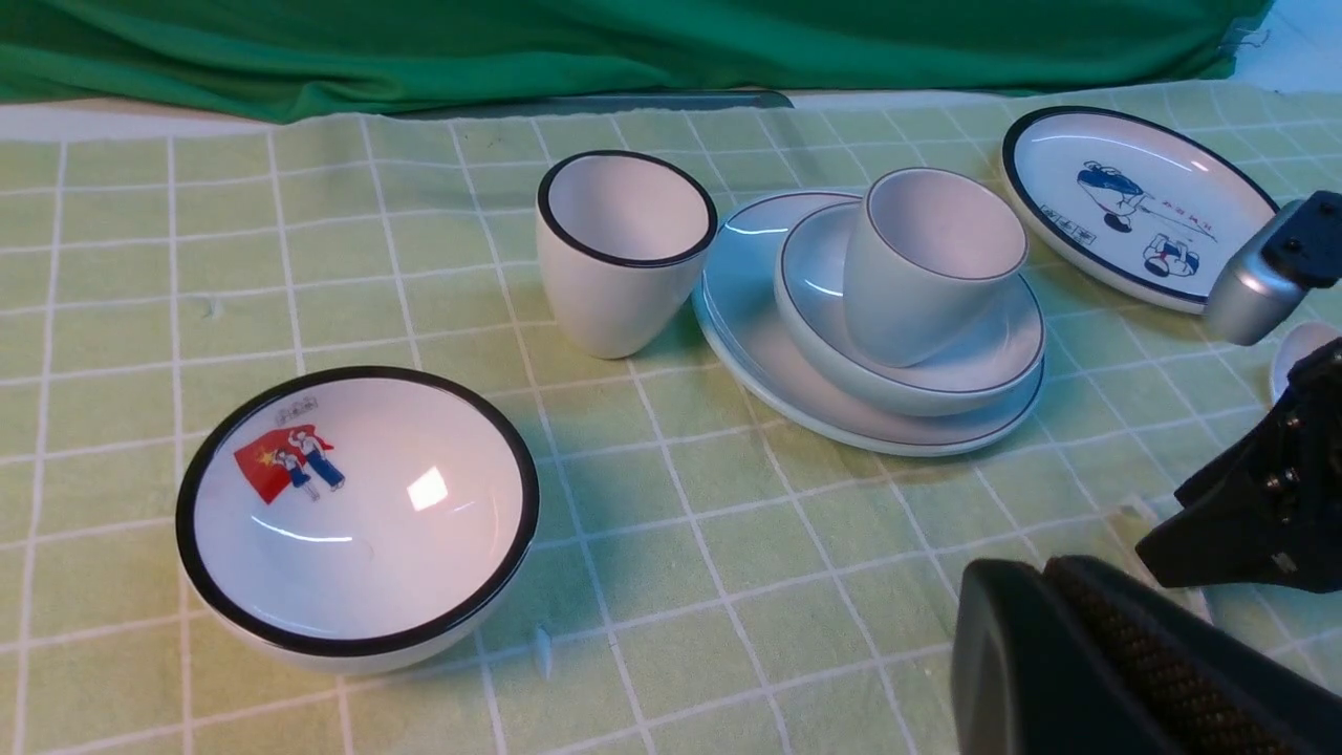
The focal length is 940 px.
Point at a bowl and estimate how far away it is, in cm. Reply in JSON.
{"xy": [361, 494], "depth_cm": 36.3}
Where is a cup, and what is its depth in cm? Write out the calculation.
Position in the image: (626, 216)
Edge pixels: (626, 152), (626, 354)
Size in pixels = 354 − 152 = 202 px
Real size ≈ 9.2 cm
Distance = focal length × real size / size in pixels = 940 × 9.2 / 202 = 42.8 cm
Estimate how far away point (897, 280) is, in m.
0.404
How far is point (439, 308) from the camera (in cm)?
45.2
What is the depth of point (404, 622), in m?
0.327
